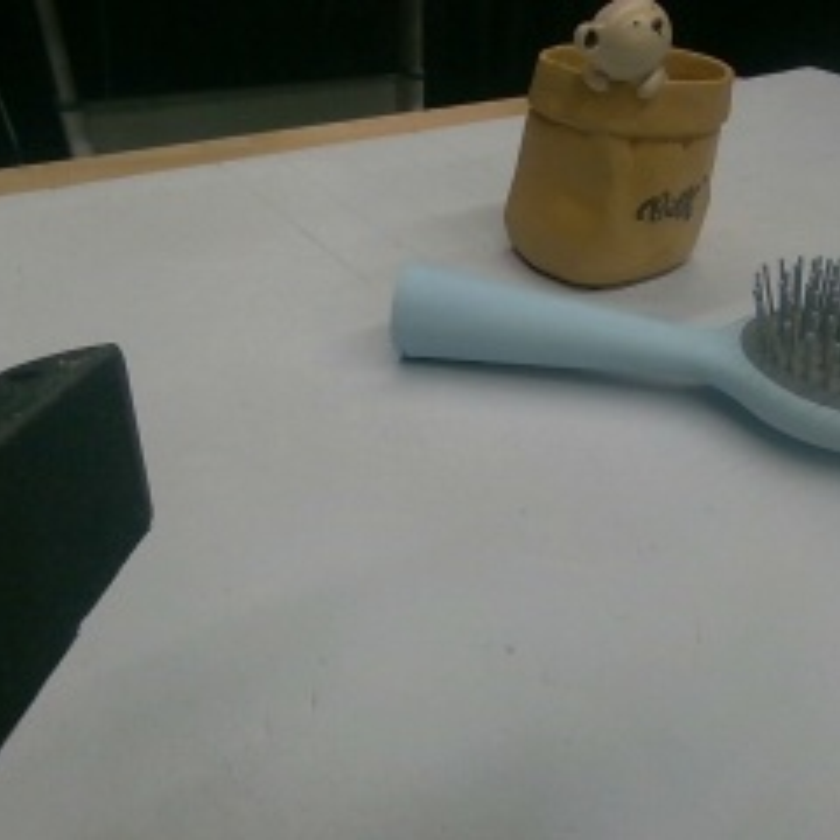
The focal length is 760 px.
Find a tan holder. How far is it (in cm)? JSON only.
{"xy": [610, 190], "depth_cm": 27.8}
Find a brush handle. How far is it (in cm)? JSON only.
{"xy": [463, 320], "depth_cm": 23.8}
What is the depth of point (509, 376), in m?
0.25
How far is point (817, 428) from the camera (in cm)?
21.5
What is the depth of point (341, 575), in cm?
17.8
